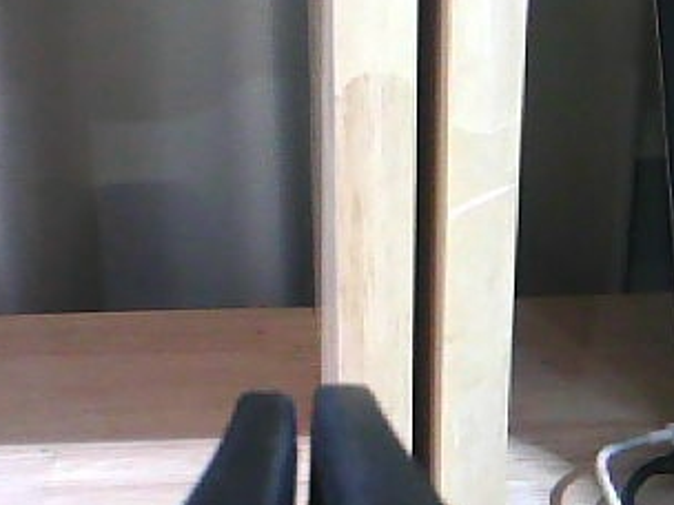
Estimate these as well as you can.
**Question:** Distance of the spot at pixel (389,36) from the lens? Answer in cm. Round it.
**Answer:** Approximately 25 centimetres

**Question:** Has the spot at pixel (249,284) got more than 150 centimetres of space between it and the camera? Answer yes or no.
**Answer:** No

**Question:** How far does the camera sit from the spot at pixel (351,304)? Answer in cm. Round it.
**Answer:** Approximately 27 centimetres

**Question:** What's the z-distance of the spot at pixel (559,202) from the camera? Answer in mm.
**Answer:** Approximately 614 millimetres

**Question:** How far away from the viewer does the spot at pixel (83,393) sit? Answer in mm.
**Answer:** Approximately 490 millimetres

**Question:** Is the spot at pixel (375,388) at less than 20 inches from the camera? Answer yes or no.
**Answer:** Yes

